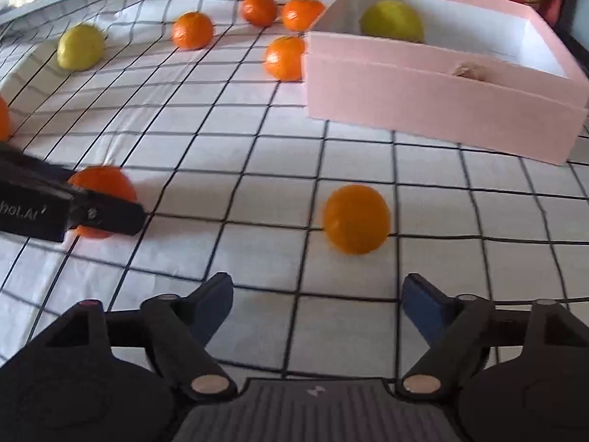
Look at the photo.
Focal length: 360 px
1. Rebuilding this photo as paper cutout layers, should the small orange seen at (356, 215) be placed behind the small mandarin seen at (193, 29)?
no
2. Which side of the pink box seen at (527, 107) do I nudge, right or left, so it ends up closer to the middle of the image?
right
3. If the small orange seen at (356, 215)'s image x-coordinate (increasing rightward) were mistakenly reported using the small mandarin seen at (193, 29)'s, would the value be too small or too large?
too small
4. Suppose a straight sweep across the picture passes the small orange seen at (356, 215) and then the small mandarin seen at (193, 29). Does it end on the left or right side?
left
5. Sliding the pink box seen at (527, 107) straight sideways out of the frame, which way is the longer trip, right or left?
left
